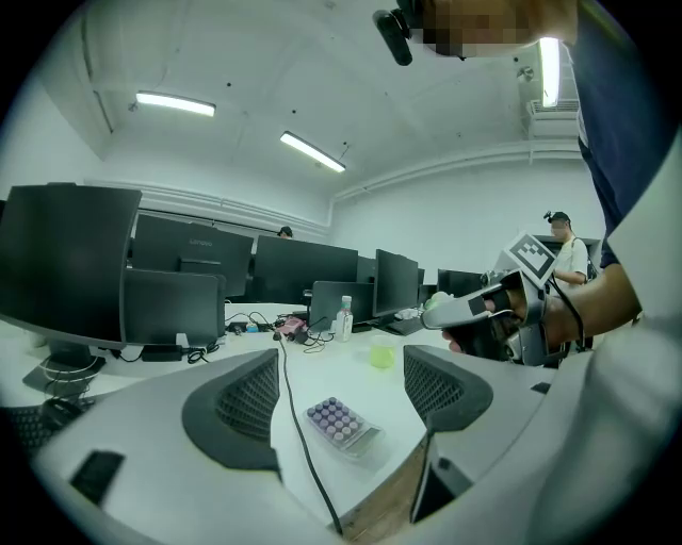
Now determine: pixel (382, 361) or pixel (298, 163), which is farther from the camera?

pixel (298, 163)

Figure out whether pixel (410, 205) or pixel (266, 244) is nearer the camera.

pixel (266, 244)

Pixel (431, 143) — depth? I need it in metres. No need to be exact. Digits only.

2.2

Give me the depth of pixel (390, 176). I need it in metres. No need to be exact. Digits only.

2.8

